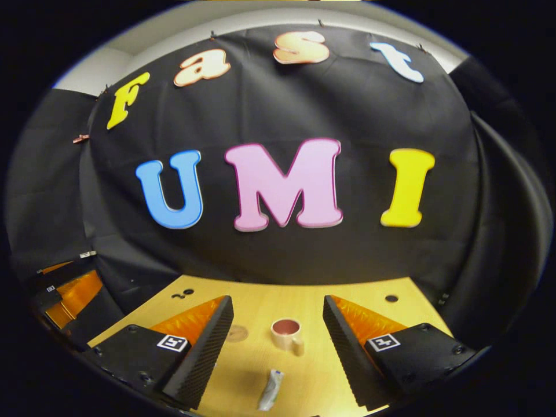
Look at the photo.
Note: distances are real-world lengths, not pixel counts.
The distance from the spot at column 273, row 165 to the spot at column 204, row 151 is 9.7 in.
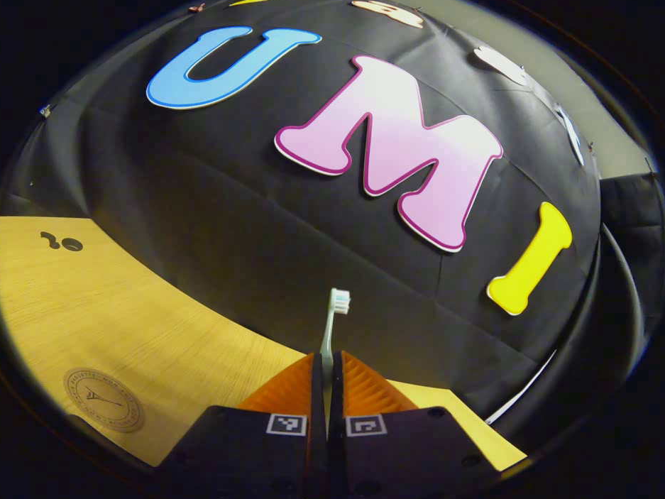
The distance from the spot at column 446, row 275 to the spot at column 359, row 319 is 7.2 in.
